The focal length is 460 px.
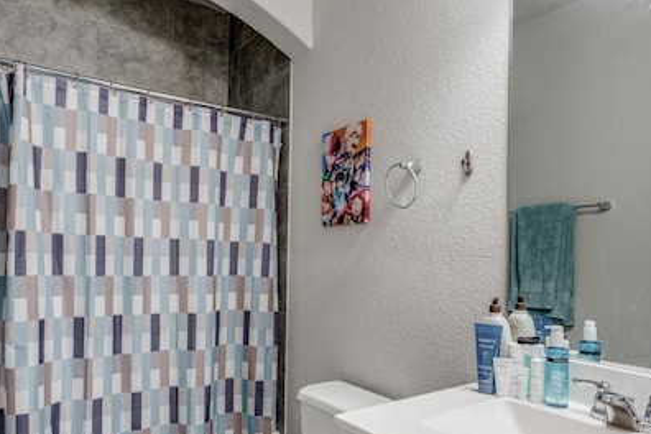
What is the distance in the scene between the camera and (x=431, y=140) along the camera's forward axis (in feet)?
4.66

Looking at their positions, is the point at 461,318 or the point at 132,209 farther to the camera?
the point at 132,209

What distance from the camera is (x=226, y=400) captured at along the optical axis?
195 cm

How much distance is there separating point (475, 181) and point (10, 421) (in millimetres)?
1639

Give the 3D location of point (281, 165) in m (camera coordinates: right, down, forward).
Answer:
(-0.20, -0.23, 2.16)

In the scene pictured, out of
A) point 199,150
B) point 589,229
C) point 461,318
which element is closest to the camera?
point 589,229

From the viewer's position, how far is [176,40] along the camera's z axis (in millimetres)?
2480

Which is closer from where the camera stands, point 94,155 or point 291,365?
point 94,155

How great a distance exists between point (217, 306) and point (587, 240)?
143cm

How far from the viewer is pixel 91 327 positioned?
1646mm

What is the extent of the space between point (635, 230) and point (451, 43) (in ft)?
2.44

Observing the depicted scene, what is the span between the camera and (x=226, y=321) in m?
1.95

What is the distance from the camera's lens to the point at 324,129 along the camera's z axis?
1891 mm

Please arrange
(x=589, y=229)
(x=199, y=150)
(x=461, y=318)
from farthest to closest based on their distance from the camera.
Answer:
(x=199, y=150), (x=461, y=318), (x=589, y=229)

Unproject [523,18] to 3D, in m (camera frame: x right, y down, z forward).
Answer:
(0.51, -0.51, 1.22)

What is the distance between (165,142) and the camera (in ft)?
6.12

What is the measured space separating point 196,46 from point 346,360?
1.85m

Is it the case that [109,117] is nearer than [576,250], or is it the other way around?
[576,250]

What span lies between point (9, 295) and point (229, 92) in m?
1.57

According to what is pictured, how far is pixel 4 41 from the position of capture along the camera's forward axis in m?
2.04

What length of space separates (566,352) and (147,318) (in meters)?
1.47

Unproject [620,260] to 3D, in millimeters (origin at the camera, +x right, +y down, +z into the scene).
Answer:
(665, 101, 1006)

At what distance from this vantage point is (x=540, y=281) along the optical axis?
112 cm
